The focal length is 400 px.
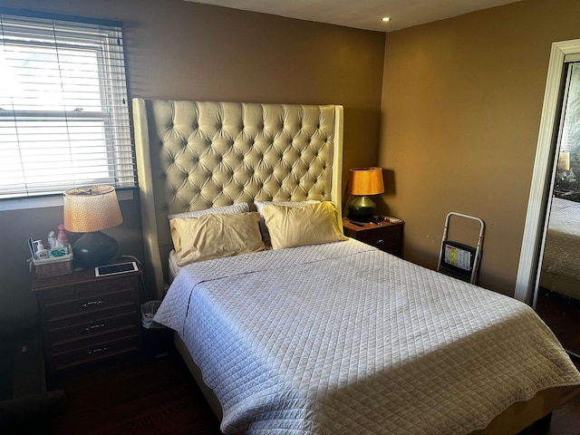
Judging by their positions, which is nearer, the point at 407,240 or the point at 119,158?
the point at 119,158

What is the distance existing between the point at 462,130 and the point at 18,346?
350 cm

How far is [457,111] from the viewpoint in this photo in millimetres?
3209

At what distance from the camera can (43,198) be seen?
2.56 meters

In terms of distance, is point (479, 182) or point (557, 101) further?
point (479, 182)

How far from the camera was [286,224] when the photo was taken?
2963 mm

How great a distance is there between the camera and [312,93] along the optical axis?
11.3ft

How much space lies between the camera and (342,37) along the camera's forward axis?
3469mm

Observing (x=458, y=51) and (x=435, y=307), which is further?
(x=458, y=51)

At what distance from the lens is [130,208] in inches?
112

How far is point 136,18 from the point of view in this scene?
8.60 ft

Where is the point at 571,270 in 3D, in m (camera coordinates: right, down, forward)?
(1.96, 0.37, 2.80)

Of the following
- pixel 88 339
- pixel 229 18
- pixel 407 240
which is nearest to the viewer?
pixel 88 339

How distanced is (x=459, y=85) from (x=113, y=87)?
100 inches

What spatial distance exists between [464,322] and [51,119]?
103 inches

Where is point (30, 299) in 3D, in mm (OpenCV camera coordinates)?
(-1697, 536, 2635)

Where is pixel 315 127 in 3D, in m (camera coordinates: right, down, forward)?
(0.22, -0.76, 3.38)

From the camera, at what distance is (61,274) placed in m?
2.39

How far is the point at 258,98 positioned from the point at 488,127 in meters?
1.76

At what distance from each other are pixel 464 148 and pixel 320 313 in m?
2.01

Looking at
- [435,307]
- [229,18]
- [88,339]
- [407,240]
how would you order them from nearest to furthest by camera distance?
1. [435,307]
2. [88,339]
3. [229,18]
4. [407,240]

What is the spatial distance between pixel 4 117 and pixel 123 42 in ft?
2.78

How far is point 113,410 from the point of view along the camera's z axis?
2.20 m
